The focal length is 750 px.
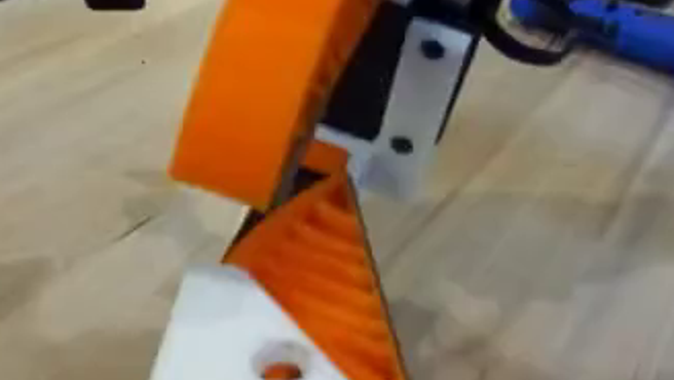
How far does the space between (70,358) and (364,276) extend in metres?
0.273

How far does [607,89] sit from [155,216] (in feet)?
1.239

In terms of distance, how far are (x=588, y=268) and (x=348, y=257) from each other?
0.328 meters

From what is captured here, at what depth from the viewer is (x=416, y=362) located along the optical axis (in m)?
0.366

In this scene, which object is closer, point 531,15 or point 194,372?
point 194,372

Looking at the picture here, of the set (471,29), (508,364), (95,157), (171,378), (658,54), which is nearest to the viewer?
(171,378)

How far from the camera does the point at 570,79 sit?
2.013 feet

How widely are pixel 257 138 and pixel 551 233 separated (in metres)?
0.350

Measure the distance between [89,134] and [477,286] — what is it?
28.0 cm

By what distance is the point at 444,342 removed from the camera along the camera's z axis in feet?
1.242

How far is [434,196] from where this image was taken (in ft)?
1.563

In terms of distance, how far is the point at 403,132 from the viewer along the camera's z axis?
0.783 ft

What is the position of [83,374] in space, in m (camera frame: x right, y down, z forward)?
(-0.117, 0.085, 0.354)

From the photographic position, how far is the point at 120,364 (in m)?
0.360

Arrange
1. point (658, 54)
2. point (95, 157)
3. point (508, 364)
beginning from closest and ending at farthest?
1. point (508, 364)
2. point (95, 157)
3. point (658, 54)

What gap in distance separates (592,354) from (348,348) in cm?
30.0

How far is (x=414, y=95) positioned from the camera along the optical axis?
0.751ft

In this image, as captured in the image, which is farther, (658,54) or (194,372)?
(658,54)

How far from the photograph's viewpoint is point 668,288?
1.372ft

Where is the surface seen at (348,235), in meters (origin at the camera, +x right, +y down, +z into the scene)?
(0.002, 0.008, 0.141)

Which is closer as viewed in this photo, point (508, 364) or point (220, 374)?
point (220, 374)

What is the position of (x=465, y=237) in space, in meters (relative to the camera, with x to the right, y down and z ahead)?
(0.077, 0.028, 0.444)

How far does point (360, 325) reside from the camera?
0.118 m
